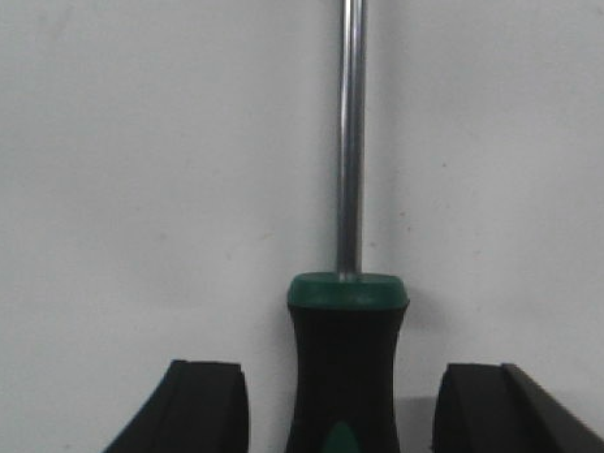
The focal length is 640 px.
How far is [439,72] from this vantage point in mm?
142

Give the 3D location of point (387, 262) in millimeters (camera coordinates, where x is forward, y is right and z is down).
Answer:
(145, 19, 8)

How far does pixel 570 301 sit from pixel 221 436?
88 millimetres

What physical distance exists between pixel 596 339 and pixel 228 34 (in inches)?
4.21

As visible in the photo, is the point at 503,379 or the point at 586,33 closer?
the point at 503,379

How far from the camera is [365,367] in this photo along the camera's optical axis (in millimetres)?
128

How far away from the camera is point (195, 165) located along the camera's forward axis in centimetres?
15.0

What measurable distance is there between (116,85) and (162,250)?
39mm

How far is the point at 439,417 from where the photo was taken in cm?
11.4

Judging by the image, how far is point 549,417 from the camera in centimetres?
8.9

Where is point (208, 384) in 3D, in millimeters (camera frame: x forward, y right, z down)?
(101, -14, 25)

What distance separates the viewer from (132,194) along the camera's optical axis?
152 millimetres

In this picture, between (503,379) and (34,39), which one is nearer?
(503,379)

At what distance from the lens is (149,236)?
152 mm

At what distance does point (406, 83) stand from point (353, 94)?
0.040 ft

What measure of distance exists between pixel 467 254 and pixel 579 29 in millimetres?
54

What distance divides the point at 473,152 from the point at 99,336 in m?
0.096

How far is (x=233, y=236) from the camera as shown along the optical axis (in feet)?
0.491

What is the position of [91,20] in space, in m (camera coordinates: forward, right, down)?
(0.151, -0.047, -0.047)

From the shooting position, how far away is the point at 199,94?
149 millimetres
